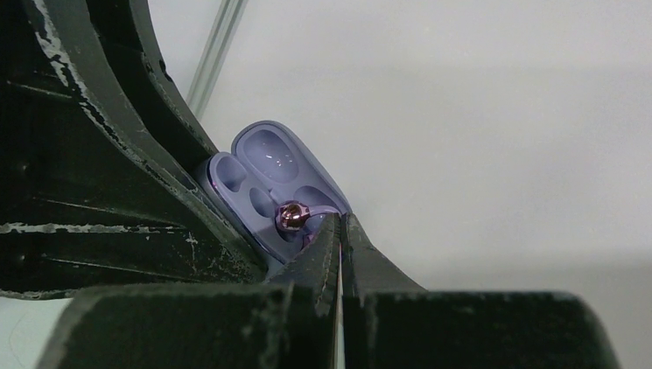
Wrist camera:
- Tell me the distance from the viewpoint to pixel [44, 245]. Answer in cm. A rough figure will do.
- Roughly 11 centimetres from the viewpoint.
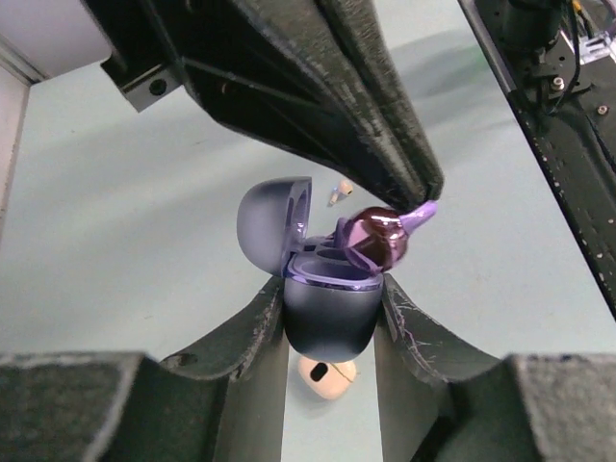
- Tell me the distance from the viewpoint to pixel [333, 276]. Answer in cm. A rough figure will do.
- Roughly 11 centimetres from the viewpoint.
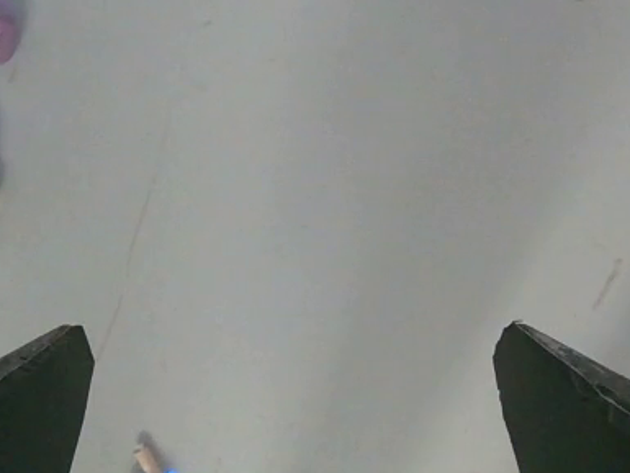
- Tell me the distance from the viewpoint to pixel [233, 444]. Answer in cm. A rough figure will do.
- Roughly 31 centimetres from the viewpoint.
